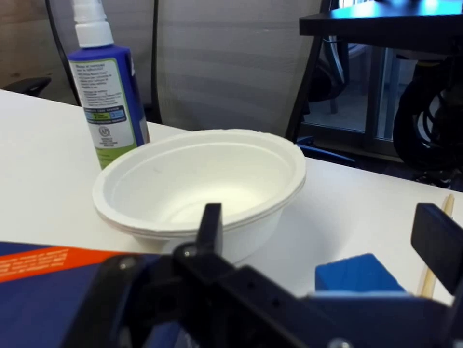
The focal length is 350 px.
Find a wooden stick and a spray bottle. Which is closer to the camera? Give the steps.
Wooden stick: at (430, 285), depth ≈ 23.3 cm
Spray bottle: at (100, 63), depth ≈ 28.6 cm
Depths: 23.3 < 28.6
Closer: wooden stick
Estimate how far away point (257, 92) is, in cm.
63.0
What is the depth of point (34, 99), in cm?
74.5
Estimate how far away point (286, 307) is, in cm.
8.3
